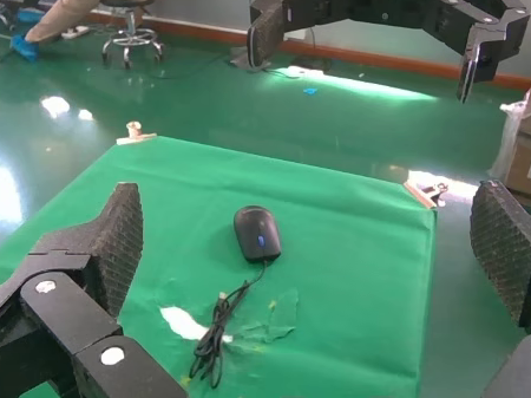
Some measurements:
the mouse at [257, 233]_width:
5.7 centimetres
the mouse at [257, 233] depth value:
71.2 centimetres
